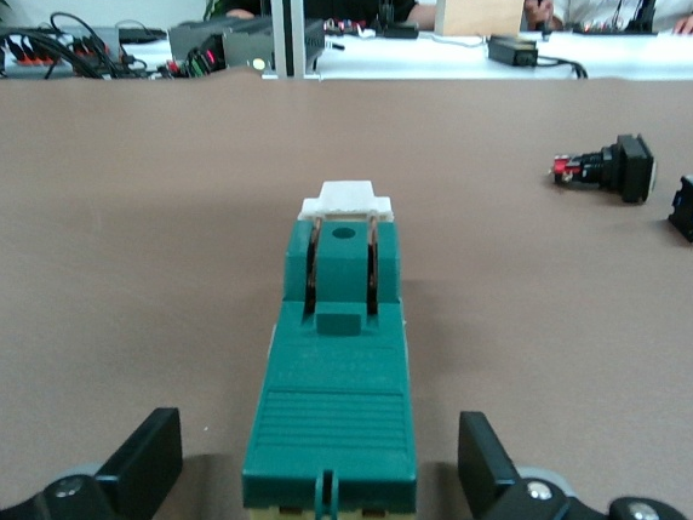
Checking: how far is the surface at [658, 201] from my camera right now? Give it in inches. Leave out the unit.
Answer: 12.6
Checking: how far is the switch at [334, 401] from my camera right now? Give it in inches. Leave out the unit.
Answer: 5.2
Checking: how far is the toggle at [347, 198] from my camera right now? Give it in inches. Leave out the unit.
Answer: 8.0
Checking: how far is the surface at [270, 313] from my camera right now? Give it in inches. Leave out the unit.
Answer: 8.5
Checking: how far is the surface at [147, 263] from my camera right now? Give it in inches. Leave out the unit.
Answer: 10.0
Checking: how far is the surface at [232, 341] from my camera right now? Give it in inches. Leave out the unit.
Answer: 7.9
